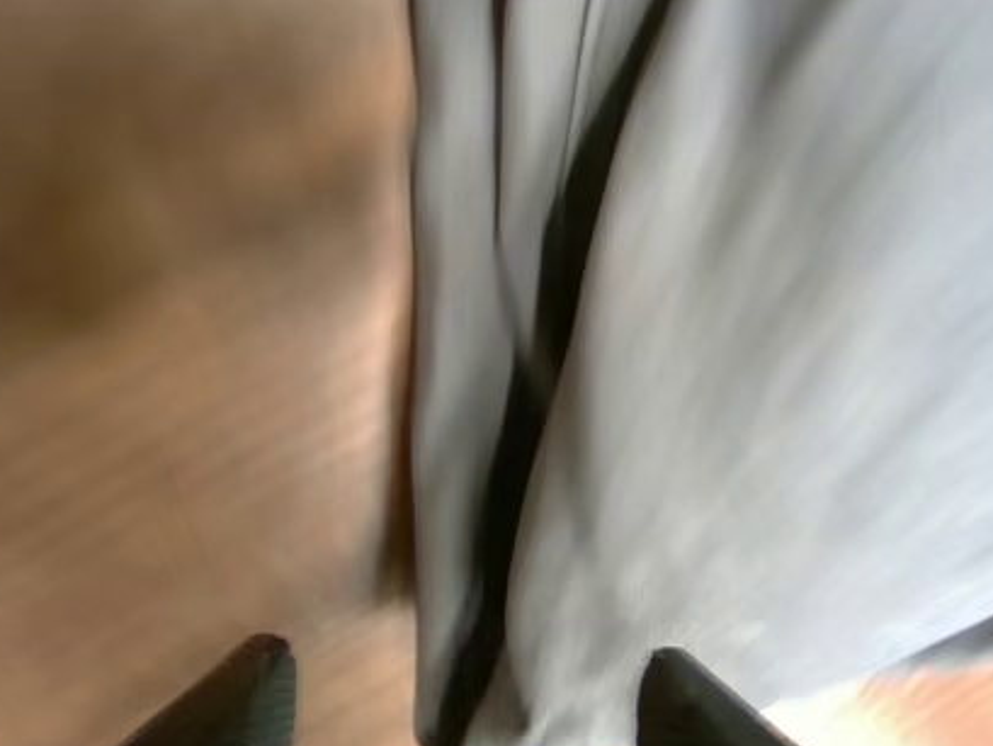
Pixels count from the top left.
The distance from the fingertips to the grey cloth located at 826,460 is 106 mm.
